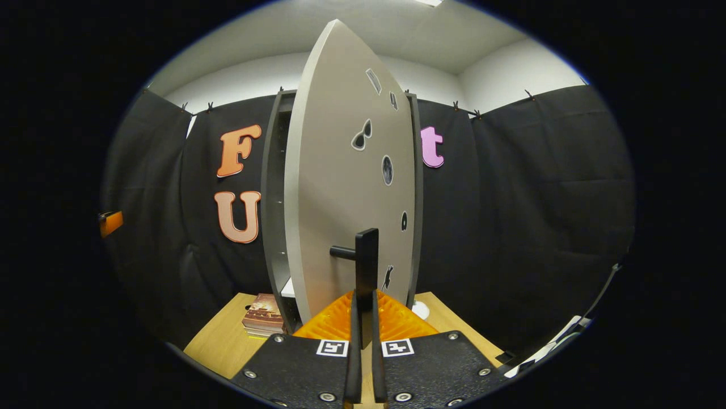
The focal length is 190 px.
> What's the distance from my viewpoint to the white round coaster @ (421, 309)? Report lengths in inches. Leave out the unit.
24.5
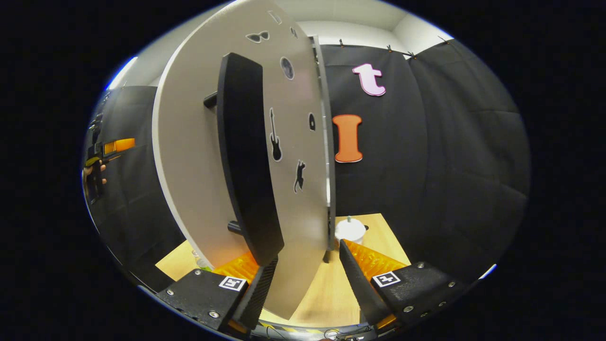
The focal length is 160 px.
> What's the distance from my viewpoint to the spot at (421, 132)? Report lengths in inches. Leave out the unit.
30.5
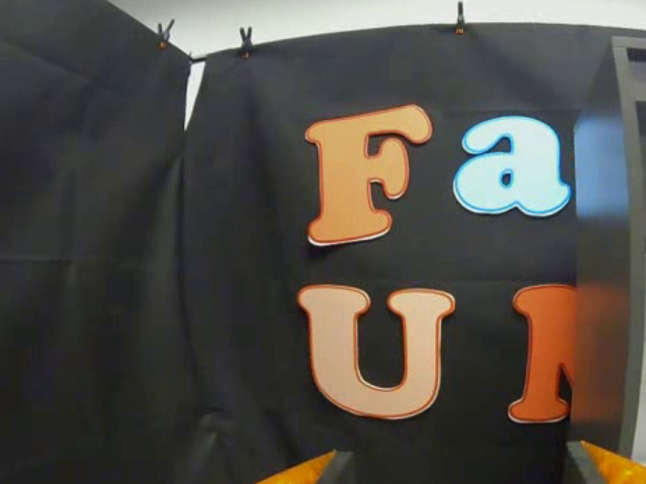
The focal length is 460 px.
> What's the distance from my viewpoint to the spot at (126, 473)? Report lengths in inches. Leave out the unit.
28.1
